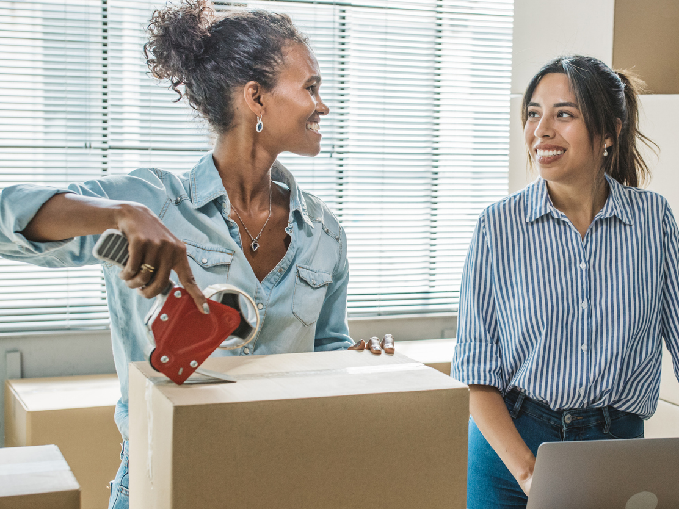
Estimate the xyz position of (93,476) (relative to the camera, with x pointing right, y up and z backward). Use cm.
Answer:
(-74, -68, -319)

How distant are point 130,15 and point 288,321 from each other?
229cm

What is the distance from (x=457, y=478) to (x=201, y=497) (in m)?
0.33

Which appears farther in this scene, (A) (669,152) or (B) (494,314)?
(A) (669,152)

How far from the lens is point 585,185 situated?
2.08 m

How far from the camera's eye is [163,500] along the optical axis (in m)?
1.24

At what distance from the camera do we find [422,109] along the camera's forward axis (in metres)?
4.22

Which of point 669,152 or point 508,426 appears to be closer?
point 508,426

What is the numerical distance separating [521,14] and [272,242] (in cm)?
229

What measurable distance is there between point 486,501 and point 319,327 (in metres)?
0.51

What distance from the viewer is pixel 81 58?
3.71m

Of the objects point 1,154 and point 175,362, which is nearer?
point 175,362

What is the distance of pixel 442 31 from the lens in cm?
423

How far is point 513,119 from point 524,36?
1.01 feet

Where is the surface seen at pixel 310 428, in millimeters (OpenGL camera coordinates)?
(-34, -210, -1236)

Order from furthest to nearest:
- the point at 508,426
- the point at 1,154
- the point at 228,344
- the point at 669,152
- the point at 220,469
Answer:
the point at 1,154, the point at 669,152, the point at 508,426, the point at 228,344, the point at 220,469

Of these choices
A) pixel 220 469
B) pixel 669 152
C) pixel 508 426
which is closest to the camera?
pixel 220 469

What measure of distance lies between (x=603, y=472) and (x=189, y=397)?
0.57m

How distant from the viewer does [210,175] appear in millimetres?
1817

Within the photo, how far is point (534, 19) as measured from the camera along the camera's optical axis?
375cm

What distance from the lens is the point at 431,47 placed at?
4.22m

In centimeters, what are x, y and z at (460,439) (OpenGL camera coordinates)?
(16, -24, -130)

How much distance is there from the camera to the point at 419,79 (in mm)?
4201
